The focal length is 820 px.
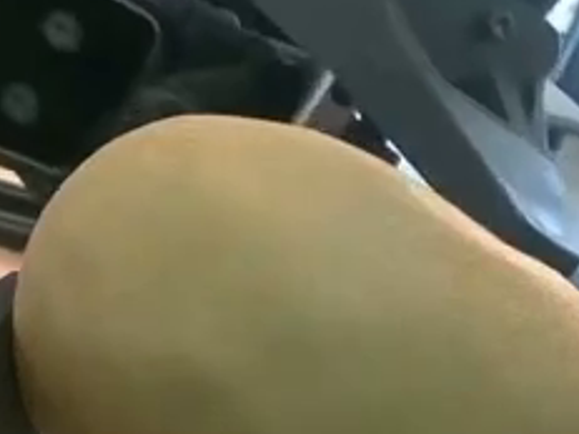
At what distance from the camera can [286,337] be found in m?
0.079

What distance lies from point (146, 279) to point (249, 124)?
0.022 metres

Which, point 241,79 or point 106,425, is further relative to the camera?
point 241,79

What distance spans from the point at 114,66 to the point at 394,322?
0.117m

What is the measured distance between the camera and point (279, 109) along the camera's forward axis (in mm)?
177

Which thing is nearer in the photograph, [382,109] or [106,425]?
[106,425]

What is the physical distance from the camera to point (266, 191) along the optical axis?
8.4 centimetres

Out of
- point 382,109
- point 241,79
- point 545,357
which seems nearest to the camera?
point 545,357

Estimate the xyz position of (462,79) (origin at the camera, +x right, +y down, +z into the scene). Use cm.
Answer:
(3.4, -2.8, 16.4)

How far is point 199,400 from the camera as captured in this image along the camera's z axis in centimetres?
8.0

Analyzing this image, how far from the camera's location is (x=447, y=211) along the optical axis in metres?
0.088

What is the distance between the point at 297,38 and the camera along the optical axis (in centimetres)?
14.8

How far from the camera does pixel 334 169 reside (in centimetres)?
8.7

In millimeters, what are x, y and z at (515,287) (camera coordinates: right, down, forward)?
(22, 7, 83)

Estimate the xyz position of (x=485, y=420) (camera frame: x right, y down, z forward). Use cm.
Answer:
(1.8, 1.9, 7.8)

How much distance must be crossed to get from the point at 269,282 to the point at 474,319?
0.020 metres

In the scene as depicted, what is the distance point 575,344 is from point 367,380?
21 millimetres

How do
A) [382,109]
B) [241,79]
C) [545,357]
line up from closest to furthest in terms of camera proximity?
1. [545,357]
2. [382,109]
3. [241,79]

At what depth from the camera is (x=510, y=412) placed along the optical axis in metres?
0.078

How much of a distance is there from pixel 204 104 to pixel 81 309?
101 millimetres

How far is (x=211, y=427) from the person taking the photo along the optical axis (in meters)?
0.080
